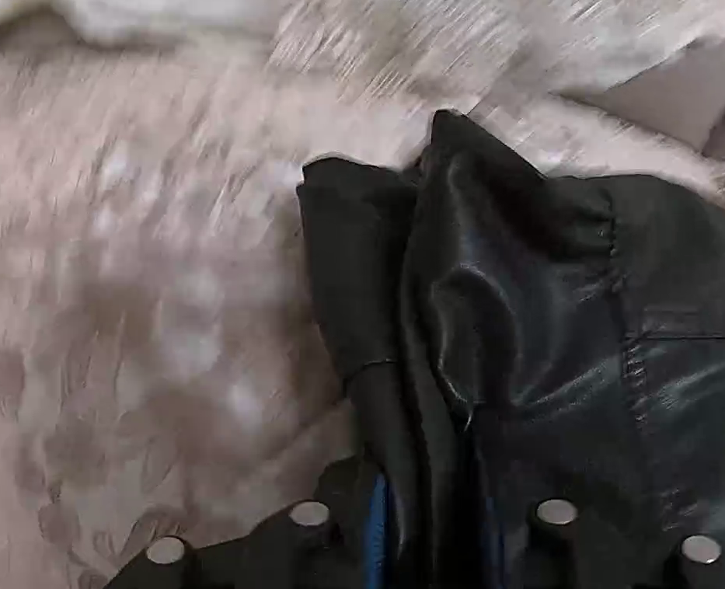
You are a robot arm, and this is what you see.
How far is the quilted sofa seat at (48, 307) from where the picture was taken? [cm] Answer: Looks like 15.6 cm.
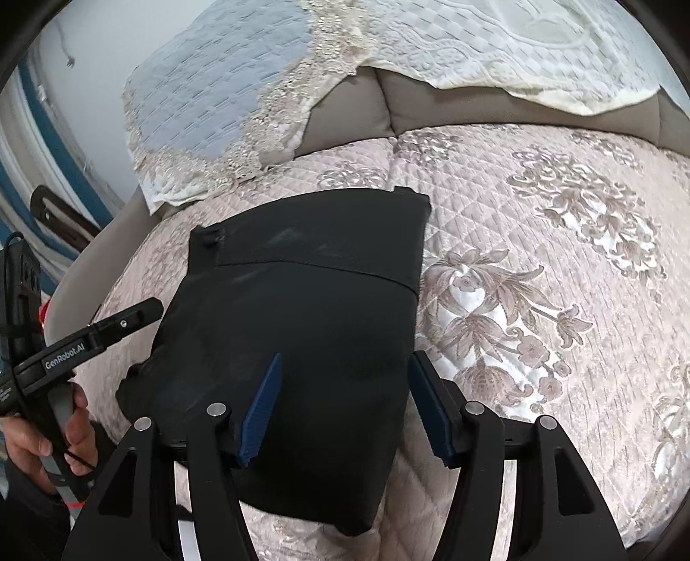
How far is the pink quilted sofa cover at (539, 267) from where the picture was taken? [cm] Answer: Looks like 17.1 cm.
